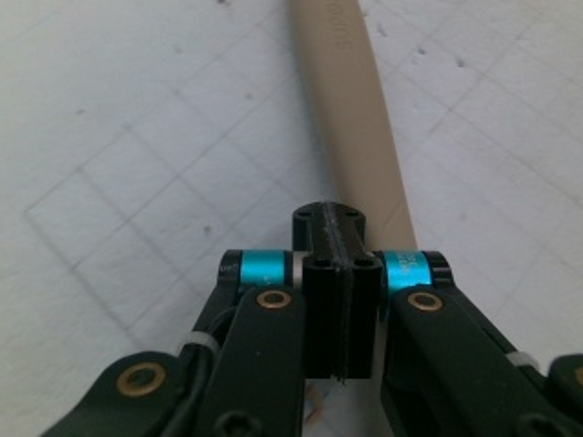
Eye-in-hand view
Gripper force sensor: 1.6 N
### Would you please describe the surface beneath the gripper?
It is a flat, whitish surface with some small dark specks and faint lines.

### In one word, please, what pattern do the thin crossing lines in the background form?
Grid

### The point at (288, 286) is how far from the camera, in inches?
2.8 in

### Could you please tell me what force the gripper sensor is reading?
1.6 N

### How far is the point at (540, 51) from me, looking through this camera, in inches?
5.6 in

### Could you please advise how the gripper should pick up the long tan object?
Close the jaws gently across its narrow width and check that the grip is steady before lifting.

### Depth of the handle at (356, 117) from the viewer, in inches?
3.9 in

